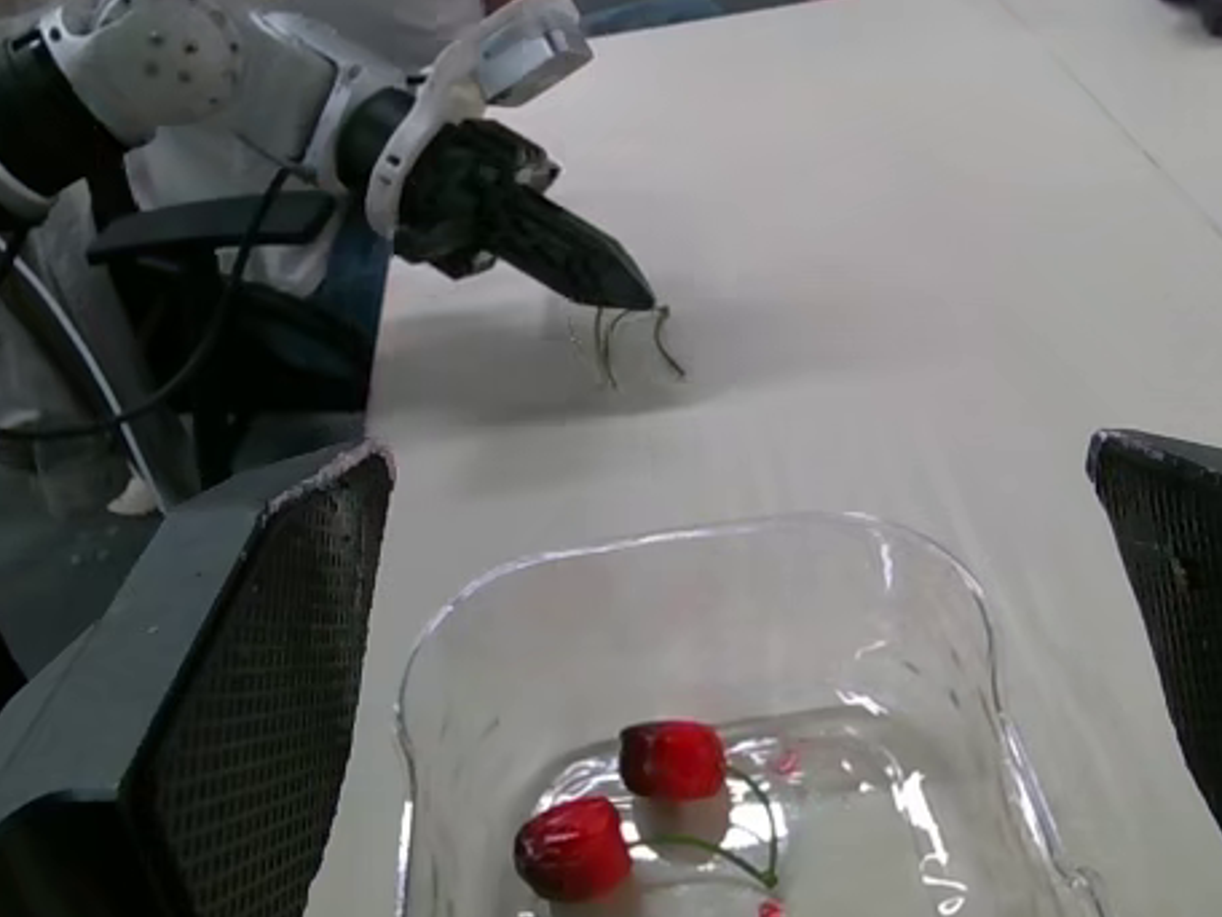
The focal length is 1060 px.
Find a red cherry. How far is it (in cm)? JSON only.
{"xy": [572, 851], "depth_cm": 28.7}
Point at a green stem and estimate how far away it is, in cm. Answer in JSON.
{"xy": [665, 840], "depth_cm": 30.7}
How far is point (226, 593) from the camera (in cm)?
6.8
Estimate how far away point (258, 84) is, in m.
0.435
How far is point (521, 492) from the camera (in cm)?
42.4
